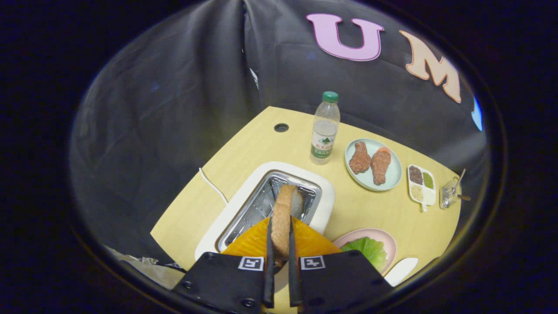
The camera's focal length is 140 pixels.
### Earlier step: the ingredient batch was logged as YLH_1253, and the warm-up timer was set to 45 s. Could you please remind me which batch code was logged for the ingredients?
YLH_1253

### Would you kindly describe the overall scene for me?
A gripper is reaching over a light wooden table set with food and containers. Dark fabric hangs around the table, with large colourful letters on it. The view is rounded, as if taken through a wide-angle lens.

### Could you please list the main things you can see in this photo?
I can see a clear bottle, a plate of brown meat-like pieces, a divided white dish, a glass container, a plate with green leaves, a white-rimmed metal container and a gripper.

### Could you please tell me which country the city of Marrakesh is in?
Marrakesh is in Morocco.

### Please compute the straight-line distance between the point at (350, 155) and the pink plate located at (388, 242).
12.2 inches

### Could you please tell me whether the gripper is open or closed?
The gripper looks mostly closed, with its fingers close together around a brown, elongated item.

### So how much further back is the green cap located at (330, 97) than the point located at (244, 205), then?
2.7 inches

